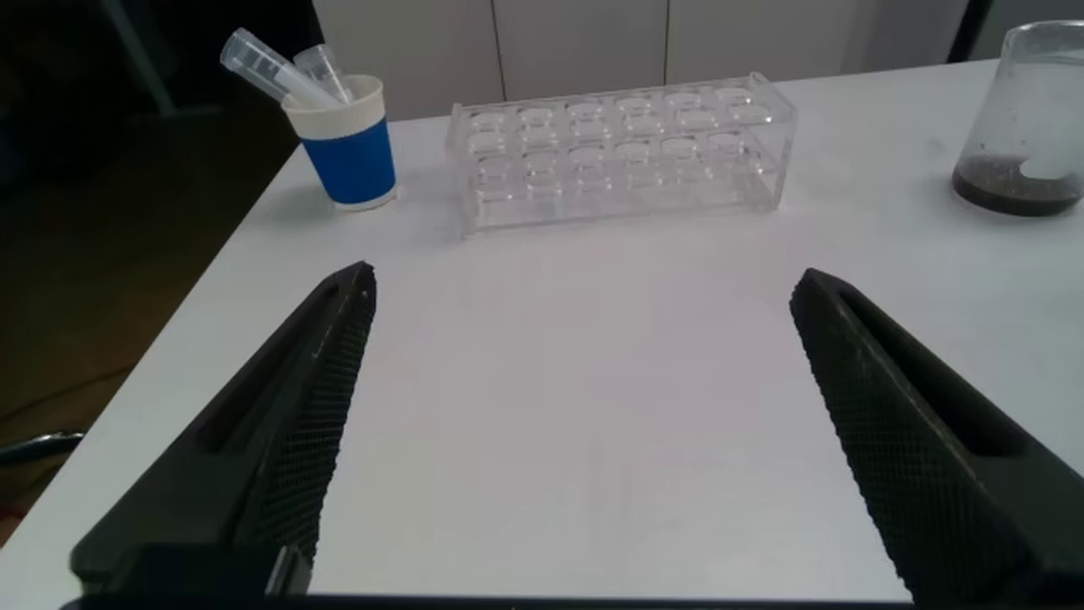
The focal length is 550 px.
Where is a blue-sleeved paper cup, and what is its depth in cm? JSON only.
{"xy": [341, 133], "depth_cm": 41.5}
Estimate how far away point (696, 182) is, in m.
0.41
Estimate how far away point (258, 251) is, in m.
0.43
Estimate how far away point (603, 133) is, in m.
0.38
